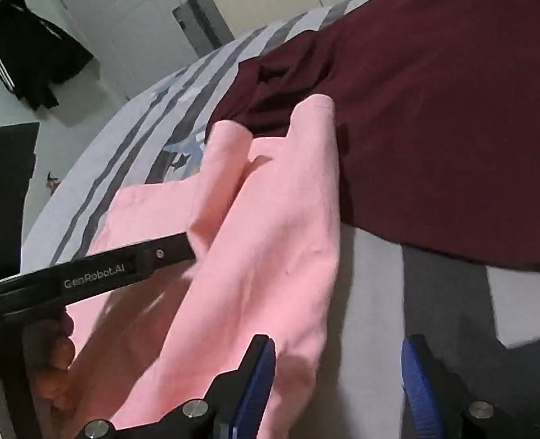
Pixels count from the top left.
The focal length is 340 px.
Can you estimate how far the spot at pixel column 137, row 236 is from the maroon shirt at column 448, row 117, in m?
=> Approximately 0.276 m.
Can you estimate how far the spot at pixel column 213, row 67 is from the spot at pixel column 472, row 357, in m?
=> Approximately 0.681 m.
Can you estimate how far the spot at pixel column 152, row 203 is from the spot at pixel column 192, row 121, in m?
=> Approximately 0.180 m.
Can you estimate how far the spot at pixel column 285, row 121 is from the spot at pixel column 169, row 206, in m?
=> Approximately 0.132 m.
